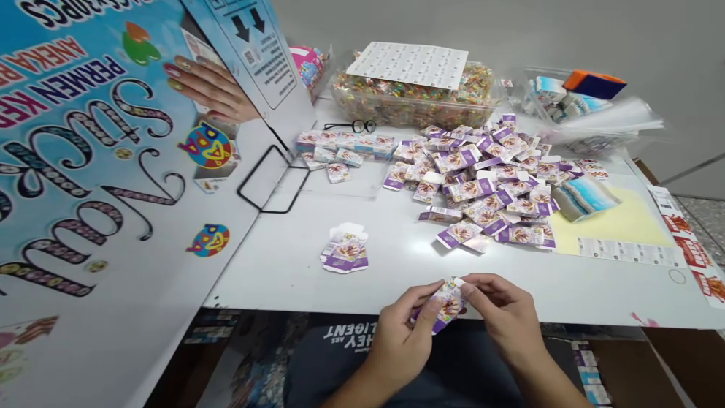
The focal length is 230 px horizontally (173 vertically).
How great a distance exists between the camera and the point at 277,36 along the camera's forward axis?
43.7 cm

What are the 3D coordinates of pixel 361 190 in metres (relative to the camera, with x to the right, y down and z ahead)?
(0.003, -0.040, 0.496)

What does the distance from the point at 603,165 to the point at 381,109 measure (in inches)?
25.23

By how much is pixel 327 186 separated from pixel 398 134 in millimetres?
266

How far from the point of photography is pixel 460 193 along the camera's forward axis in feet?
1.317

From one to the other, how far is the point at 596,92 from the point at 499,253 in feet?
2.251

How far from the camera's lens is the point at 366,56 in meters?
0.568

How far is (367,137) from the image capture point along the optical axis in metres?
0.539

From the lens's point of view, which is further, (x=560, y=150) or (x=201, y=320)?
(x=201, y=320)

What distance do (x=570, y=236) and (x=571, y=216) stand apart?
5.8 cm

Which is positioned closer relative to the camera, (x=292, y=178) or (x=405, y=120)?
(x=292, y=178)

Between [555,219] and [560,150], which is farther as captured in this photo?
[560,150]

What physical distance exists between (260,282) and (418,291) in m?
0.254

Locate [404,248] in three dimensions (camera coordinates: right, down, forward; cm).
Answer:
(7.8, 10.5, 41.7)

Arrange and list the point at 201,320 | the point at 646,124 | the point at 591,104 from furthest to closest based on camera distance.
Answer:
the point at 201,320 → the point at 591,104 → the point at 646,124

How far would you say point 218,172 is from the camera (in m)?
0.383

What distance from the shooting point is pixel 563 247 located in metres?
0.365

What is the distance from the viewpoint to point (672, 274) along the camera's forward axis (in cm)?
31.3

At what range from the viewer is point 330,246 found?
430mm

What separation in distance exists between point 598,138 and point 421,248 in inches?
22.55

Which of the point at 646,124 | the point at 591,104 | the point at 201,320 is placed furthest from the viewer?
the point at 201,320

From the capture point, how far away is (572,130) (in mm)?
416

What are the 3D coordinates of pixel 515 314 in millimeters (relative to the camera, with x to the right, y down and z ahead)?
(167, 164, 230)
